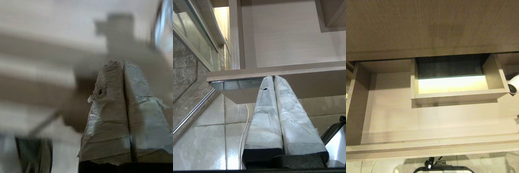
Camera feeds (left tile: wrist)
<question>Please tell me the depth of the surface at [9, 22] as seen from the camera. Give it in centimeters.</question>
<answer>32.2 cm.</answer>
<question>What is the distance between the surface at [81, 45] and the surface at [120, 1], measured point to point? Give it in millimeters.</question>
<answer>About 94 mm apart.</answer>
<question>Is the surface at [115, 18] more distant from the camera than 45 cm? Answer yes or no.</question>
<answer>No.</answer>
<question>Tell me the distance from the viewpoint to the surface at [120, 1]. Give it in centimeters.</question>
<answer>It's 29.6 cm away.</answer>
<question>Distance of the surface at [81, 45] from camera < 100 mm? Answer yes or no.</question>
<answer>No.</answer>
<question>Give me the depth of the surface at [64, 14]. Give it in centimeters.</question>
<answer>31.1 cm, roughly.</answer>
